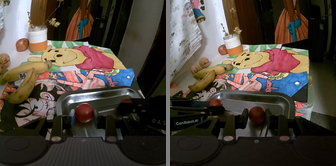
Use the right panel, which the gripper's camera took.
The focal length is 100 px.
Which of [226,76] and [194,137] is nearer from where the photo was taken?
[194,137]

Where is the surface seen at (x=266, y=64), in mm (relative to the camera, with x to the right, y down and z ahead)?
(46, -64, 326)

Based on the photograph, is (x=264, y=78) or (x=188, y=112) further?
(x=264, y=78)

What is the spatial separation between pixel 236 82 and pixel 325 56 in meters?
2.080

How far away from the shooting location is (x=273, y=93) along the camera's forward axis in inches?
7.64

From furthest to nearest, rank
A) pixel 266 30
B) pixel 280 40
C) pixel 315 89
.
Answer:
pixel 315 89 → pixel 280 40 → pixel 266 30

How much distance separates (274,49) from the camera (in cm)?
40.6

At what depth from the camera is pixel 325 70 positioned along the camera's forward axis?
1.256 metres

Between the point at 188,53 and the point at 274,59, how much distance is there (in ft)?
1.258

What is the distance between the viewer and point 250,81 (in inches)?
10.36

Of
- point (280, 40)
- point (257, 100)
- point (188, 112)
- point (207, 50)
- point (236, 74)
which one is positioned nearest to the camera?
point (188, 112)

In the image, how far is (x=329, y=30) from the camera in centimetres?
130.3

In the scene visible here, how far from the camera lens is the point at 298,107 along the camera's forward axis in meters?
0.165

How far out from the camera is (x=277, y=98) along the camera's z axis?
0.185m

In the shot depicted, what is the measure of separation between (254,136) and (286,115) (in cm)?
6.5

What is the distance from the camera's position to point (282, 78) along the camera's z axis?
226 mm

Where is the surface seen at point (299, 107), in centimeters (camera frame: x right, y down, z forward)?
(8.9, 4.7, 16.4)

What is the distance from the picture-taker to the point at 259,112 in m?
0.137

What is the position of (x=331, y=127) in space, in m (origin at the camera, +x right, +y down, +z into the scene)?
(0.740, 0.407, 0.592)

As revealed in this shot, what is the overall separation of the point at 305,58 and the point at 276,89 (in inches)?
8.32

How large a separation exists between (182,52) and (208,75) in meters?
0.200

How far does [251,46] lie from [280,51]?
180 millimetres

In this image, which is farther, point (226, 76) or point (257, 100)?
point (226, 76)
